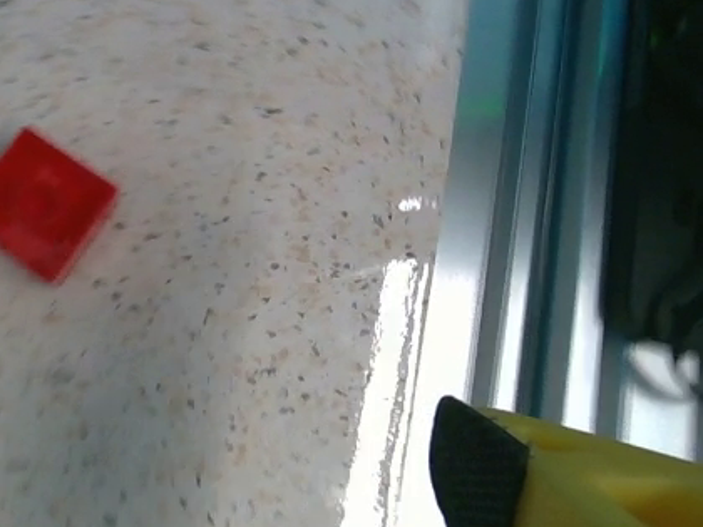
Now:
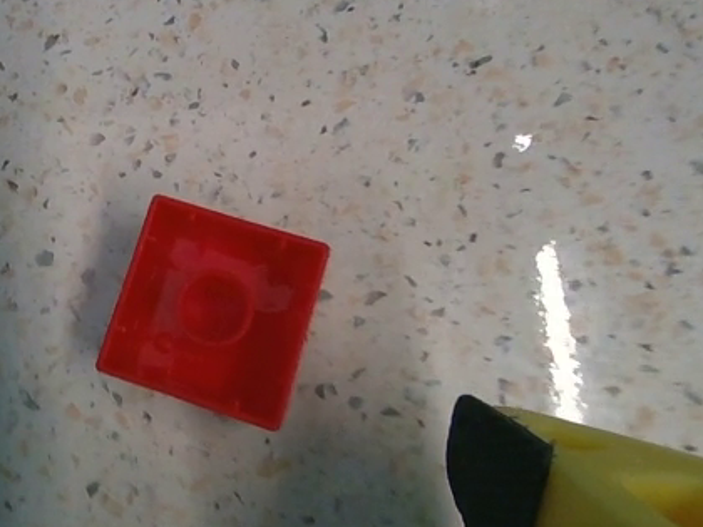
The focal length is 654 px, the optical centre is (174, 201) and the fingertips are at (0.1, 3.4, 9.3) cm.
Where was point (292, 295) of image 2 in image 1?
[87, 212]
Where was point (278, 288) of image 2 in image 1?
[82, 204]
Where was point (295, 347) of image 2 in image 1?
[80, 240]
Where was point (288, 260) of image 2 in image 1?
[93, 189]
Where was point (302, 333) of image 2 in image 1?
[86, 233]
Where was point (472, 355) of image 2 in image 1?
[196, 289]
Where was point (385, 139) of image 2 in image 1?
[195, 140]
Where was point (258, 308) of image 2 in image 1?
[66, 212]
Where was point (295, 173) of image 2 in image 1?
[130, 143]
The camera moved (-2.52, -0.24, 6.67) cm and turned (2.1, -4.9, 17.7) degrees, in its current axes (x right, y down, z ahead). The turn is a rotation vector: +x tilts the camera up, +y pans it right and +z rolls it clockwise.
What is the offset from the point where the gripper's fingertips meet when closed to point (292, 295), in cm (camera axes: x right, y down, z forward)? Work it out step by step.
In image 1: (87, 212)
Lens distortion: small
With the camera's turn undone = (87, 212) rotated by (-2.1, 4.9, -17.7) degrees = (153, 253)
Shift in x = 153 - 292 = -139 px
Pixels from centre = 153 - 174 = -21 px
Depth = (focal length * move right - pixels from centre * move ahead) / shift = (654 * (-2.52) - (-21) * 6.67) / (-139) = (-1648.08 - (-140.07)) / (-139) = -1508.01 / (-139) = 10.8 cm
Right of the camera = (x - centre x) * depth / focal length = (292 - 174) * 10.8 / 654 = 1.9 cm
Down from the camera = (y - centre y) * depth / focal length = (295 - 201) * 10.8 / 654 = 1.6 cm
Offset = (right, down, depth) - fingertips = (1.9, 1.6, 10.8) - (0.1, 3.4, 9.3) = (1.8, -1.8, 1.5) cm
Is that point where the fingertips would close? no
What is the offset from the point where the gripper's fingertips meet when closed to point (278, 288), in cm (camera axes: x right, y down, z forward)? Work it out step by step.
In image 1: (82, 204)
Lens distortion: small
With the camera's turn undone = (82, 204) rotated by (-2.1, 4.9, -17.7) degrees = (146, 247)
Shift in x = 146 - 278 = -132 px
Pixels from centre = 146 - 174 = -28 px
Depth = (focal length * move right - pixels from centre * move ahead) / shift = (654 * (-2.52) - (-28) * 6.67) / (-132) = (-1648.08 - (-186.76)) / (-132) = -1461.32 / (-132) = 11.1 cm
Right of the camera = (x - centre x) * depth / focal length = (278 - 174) * 11.1 / 654 = 1.8 cm
Down from the camera = (y - centre y) * depth / focal length = (288 - 201) * 11.1 / 654 = 1.5 cm
Offset = (right, down, depth) - fingertips = (1.8, 1.5, 11.1) - (0.1, 3.4, 9.3) = (1.7, -1.9, 1.8) cm
Is that point where the fingertips would close? no
